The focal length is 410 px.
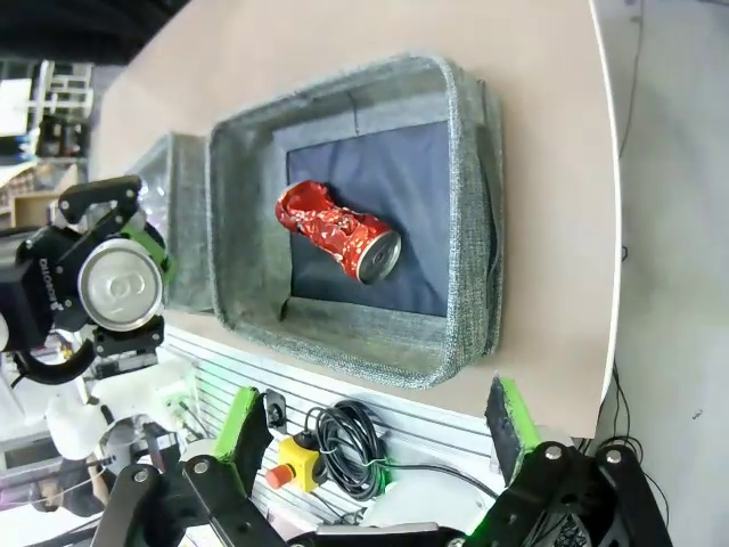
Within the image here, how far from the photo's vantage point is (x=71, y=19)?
628mm

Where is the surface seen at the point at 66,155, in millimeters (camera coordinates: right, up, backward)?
(-3729, 1580, -4049)

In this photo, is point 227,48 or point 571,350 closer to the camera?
point 571,350

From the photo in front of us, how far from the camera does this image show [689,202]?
0.721 meters

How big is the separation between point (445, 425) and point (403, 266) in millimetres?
266

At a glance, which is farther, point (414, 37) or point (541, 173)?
point (414, 37)

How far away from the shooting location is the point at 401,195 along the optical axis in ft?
1.139

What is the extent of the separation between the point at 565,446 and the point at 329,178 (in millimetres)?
347

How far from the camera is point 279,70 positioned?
442 millimetres

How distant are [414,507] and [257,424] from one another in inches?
15.91

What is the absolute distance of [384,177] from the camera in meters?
0.356

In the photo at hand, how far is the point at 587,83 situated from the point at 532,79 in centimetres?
4.2

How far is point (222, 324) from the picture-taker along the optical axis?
16.51 inches

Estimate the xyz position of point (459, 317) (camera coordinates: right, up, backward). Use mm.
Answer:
(57, -21, -245)

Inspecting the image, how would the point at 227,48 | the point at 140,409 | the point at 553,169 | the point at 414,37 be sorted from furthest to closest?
1. the point at 140,409
2. the point at 227,48
3. the point at 414,37
4. the point at 553,169

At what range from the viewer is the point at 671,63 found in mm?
677

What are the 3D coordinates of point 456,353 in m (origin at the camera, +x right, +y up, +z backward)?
(0.056, -0.044, -0.248)

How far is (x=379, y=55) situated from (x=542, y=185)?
198 mm

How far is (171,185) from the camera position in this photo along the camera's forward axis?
0.427m

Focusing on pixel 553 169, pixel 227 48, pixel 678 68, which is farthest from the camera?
pixel 678 68

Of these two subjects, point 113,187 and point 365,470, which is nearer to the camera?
point 113,187

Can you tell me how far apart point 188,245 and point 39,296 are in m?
0.230

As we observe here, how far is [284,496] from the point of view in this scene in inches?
30.91
